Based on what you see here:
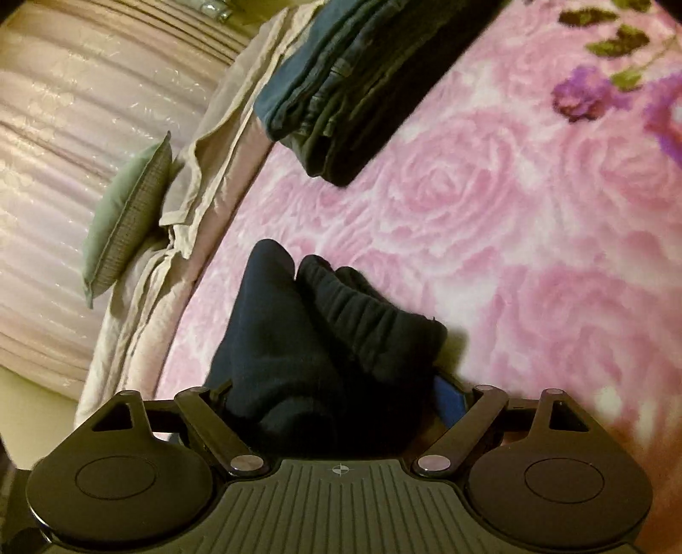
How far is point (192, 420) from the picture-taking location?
7.1 centimetres

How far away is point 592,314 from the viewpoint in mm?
100

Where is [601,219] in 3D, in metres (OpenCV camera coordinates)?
(0.120, -0.034, 0.106)

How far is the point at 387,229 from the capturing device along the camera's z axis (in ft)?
0.742

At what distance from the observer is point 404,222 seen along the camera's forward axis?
0.215 metres

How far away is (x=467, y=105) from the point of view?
0.675 feet

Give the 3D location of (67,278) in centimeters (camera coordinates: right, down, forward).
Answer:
(-165.9, -9.6, 142.7)

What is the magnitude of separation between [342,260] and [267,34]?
758 millimetres

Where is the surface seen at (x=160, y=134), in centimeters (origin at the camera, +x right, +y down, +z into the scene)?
(-105.2, -94.5, 150.5)

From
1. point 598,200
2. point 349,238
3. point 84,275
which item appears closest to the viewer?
point 598,200

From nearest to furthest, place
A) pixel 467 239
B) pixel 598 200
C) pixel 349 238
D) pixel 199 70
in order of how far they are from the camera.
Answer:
pixel 598 200 → pixel 467 239 → pixel 349 238 → pixel 199 70

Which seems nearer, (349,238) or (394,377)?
(394,377)

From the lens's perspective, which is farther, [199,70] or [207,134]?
[199,70]

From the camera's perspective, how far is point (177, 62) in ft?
4.535

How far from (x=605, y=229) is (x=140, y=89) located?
2155 millimetres

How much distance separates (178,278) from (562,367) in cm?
66.4

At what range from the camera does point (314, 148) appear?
0.918ft

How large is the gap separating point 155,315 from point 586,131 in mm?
744

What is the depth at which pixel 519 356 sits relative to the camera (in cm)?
12.1

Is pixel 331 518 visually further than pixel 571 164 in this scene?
No

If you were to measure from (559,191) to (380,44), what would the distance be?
0.218 meters

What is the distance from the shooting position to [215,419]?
7.3cm

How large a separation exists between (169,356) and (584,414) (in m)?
0.723
